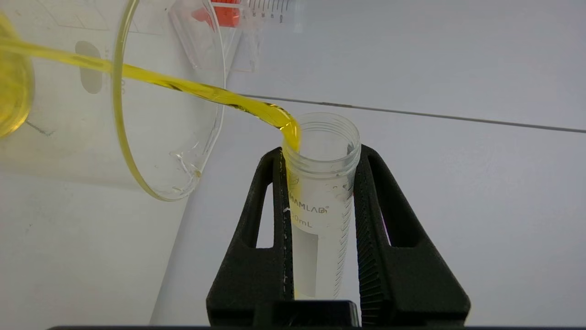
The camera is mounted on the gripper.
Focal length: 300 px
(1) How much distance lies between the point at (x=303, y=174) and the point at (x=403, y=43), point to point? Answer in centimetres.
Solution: 42.7 centimeters
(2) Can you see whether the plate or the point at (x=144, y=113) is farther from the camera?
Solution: This image doesn't seem to have a plate in it.
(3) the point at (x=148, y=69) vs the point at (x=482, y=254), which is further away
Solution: the point at (x=482, y=254)
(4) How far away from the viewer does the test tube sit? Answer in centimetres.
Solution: 15.2 centimeters
